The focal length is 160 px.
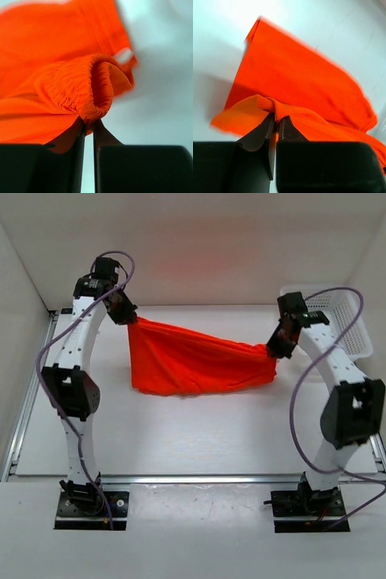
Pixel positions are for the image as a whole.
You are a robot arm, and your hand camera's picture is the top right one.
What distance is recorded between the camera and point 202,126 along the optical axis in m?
0.328

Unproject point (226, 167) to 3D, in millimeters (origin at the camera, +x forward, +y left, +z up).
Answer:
(31, 13, -14)

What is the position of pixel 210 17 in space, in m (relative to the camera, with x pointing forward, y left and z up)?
(0.265, 0.135, 0.135)

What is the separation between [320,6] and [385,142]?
593mm

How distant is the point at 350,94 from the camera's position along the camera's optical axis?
45.3 cm

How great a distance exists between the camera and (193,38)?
0.874 feet

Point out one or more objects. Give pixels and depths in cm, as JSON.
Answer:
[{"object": "cloth", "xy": [300, 76], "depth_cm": 36.8}]

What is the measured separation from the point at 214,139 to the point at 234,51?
0.202 metres

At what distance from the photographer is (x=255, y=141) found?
7.9cm

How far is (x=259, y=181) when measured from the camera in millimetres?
61

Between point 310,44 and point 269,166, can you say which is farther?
point 310,44

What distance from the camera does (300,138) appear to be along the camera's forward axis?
0.276 feet

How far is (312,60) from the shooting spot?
1.223 ft

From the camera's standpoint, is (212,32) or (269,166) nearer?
(269,166)

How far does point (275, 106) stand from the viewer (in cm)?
14.3

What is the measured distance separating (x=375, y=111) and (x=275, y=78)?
403mm

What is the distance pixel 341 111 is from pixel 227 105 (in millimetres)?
299

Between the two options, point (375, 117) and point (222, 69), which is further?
point (375, 117)
